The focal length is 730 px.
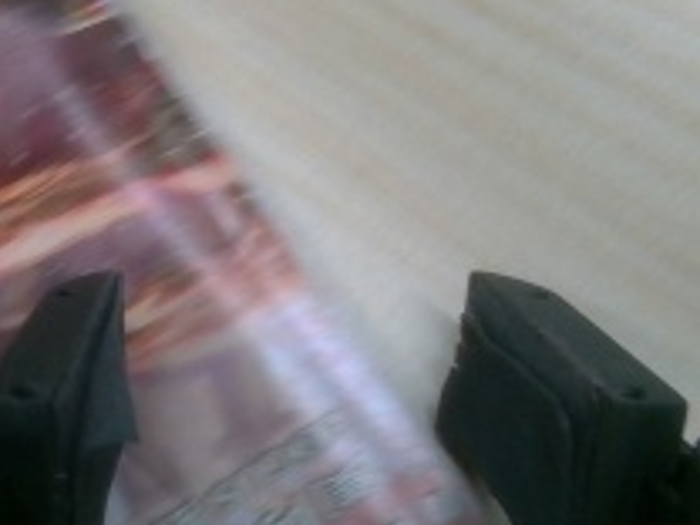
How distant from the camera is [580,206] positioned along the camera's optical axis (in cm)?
12.5

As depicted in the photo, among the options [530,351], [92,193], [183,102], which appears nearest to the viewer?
[530,351]

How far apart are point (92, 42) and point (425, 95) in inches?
2.48

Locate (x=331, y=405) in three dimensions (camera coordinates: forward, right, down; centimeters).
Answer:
(11.0, -0.3, 2.1)

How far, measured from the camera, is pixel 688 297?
0.119m

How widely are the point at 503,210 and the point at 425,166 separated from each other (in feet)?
0.047

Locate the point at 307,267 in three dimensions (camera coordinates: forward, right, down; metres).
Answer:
(0.119, -0.007, 0.001)

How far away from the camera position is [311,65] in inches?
5.26

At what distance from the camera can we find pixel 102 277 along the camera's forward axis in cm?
9.0

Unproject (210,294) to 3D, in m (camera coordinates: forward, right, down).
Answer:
(0.116, -0.023, 0.005)

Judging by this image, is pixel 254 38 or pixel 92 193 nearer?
pixel 92 193

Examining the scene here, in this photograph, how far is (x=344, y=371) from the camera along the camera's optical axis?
0.370 feet

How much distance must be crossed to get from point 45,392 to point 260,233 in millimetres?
61

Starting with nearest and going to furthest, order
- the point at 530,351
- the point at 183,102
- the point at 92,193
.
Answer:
the point at 530,351, the point at 92,193, the point at 183,102

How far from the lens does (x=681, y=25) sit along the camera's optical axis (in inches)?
5.45

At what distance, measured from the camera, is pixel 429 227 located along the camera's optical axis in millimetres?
123

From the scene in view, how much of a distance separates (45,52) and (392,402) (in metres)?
0.087

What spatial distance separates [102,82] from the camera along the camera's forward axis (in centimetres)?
12.0

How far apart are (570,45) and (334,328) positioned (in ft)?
0.217

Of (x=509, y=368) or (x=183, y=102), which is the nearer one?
(x=509, y=368)

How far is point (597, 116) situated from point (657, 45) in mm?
18

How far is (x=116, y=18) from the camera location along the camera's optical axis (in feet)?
0.449
